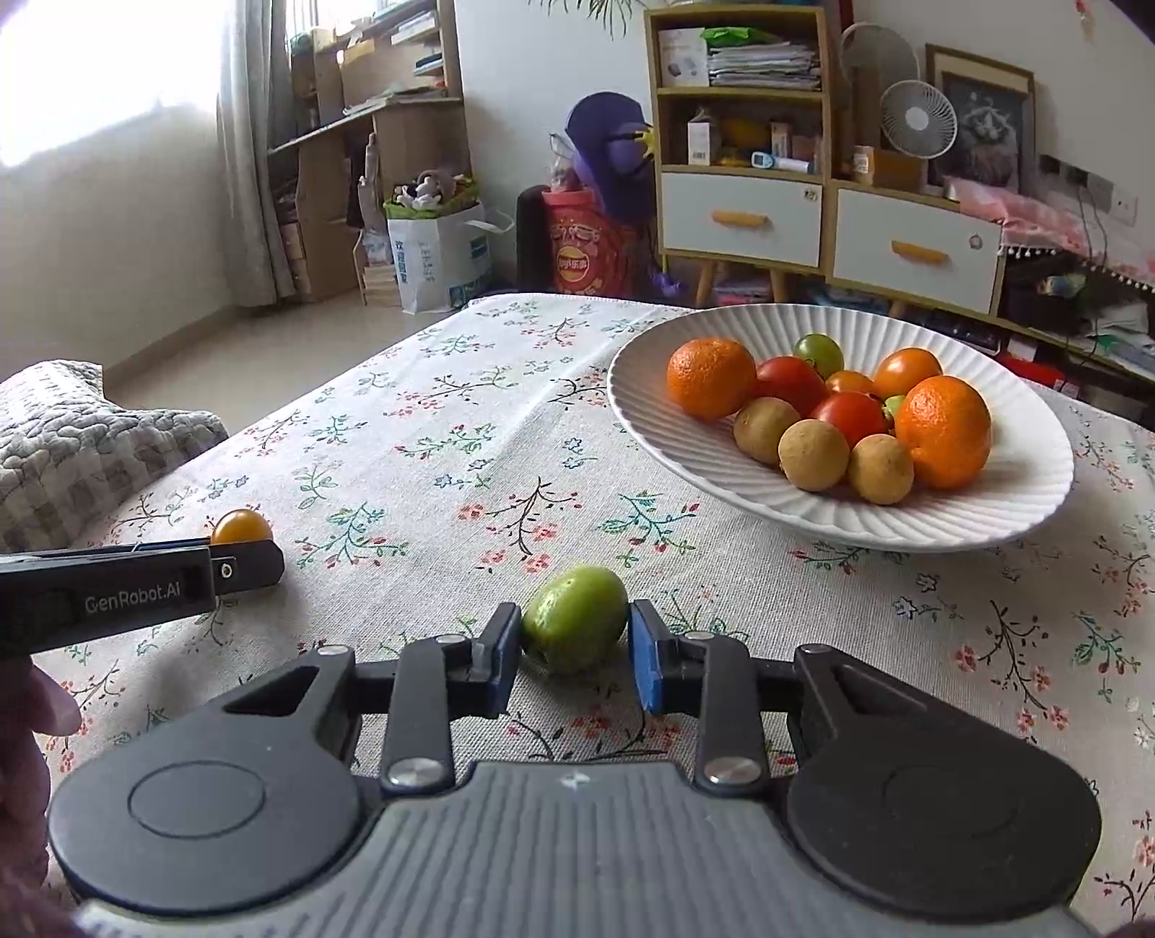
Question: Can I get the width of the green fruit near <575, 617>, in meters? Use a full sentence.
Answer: The width across the green fruit near <575, 617> works out to 0.031 m.

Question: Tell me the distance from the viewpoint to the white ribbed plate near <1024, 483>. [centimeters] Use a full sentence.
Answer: The white ribbed plate near <1024, 483> is at a depth of 14.7 cm.

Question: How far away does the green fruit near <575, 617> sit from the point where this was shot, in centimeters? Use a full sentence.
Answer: The camera is separated from the green fruit near <575, 617> by 13.1 cm.

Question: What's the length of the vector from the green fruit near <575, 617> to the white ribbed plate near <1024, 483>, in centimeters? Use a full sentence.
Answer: As the crow flies, the green fruit near <575, 617> to the white ribbed plate near <1024, 483> is 17.1 cm.

